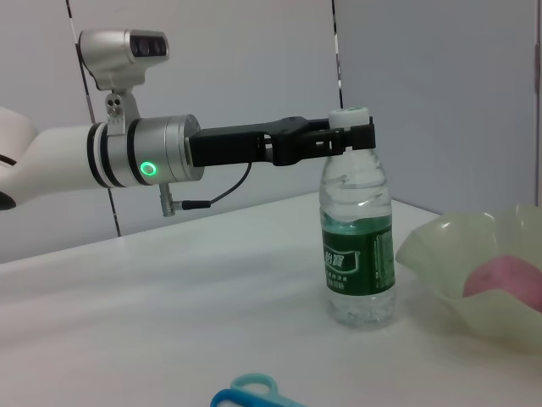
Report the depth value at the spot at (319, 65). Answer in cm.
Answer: ~84.4cm
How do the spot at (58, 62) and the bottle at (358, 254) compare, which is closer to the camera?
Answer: the bottle at (358, 254)
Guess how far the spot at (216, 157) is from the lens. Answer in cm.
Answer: ~40.2cm
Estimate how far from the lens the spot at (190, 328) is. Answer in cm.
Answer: ~45.5cm
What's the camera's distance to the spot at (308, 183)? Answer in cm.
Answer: ~88.9cm
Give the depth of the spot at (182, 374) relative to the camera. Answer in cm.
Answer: ~38.8cm
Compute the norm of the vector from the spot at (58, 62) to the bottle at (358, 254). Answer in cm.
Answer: ~53.2cm
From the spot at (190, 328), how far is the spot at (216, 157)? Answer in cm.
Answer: ~15.9cm
